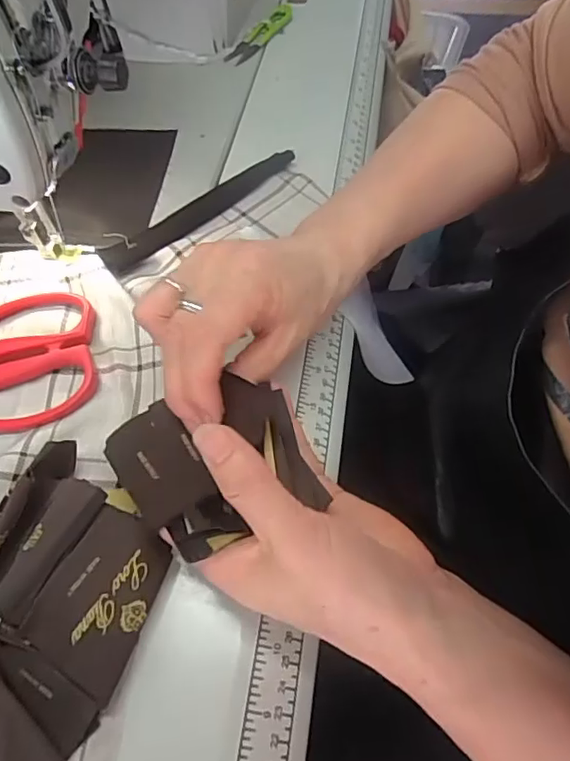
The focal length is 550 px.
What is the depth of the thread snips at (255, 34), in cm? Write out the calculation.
Edge pixels: (229, 62), (291, 5)
Real size ≈ 8.6 cm
Size in pixels = √((291 − 229)² + (62 − 5)²) = 84 px
Depth = focal length × real size / size in pixels = 550 × 8.6 / 84 = 56.3 cm
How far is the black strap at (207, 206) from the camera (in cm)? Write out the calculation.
Edge pixels: (104, 265), (293, 161)
Real size ≈ 16.0 cm
Size in pixels = √((293 − 104)² + (265 − 161)²) = 216 px
Depth = focal length × real size / size in pixels = 550 × 16.0 / 216 = 40.7 cm
